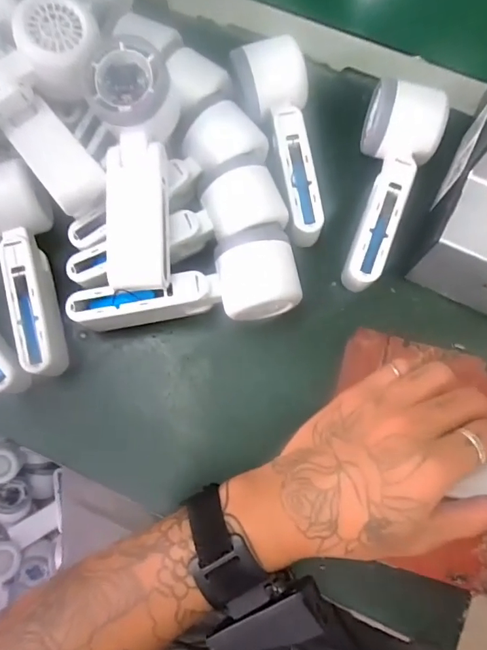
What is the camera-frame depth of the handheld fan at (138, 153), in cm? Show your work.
Edges: (127, 35), (154, 290)
True span across the view ≈ 18.3 cm
Apparent span = √((154 − 127)² + (290 − 35)²) = 256 px
Focal length ≈ 470 px
Depth = focal length × true span ÷ apparent span = 470 × 18.3 ÷ 256 = 33.6 cm
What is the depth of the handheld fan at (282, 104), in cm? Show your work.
Edges: (263, 39), (306, 247)
True span across the view ≈ 16.7 cm
Apparent span = √((306 − 263)² + (247 − 39)²) = 212 px
Depth = focal length × true span ÷ apparent span = 470 × 16.7 ÷ 212 = 37.0 cm
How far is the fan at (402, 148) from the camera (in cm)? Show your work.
Edges: (417, 83), (354, 291)
True span across the view ≈ 16.2 cm
Apparent span = √((417 − 354)² + (291 − 83)²) = 217 px
Depth = focal length × true span ÷ apparent span = 470 × 16.2 ÷ 217 = 35.1 cm
